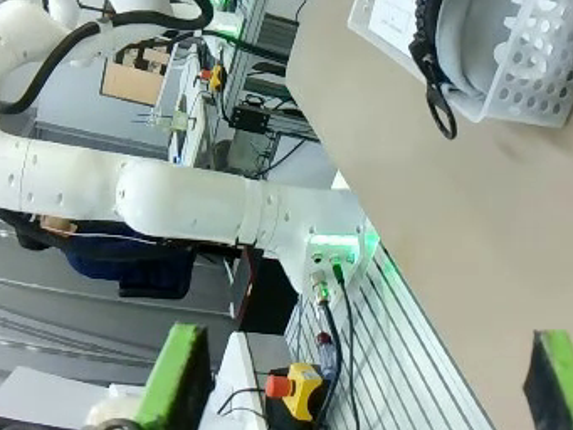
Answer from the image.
Question: Which one is more in the foreground, the spot at 473,42 or the spot at 551,219?
Answer: The spot at 473,42.

Question: depth of the spot at 234,388
A rough figure will do.
Answer: 130 cm.

Question: For this image, determine the depth of the spot at 363,230. A rough figure will do.
Answer: 99 cm.

Question: Does the gap between the lens and the spot at 226,192 exceed 60 cm? (yes/no)
Answer: Yes.

Question: Out of the spot at 57,313 and the spot at 516,353, which one is the farther away?
Answer: The spot at 57,313.

Question: Please compute the straight-line distance between the spot at 234,388 and the spot at 516,353. A rough figure will do.
Answer: 94 cm.

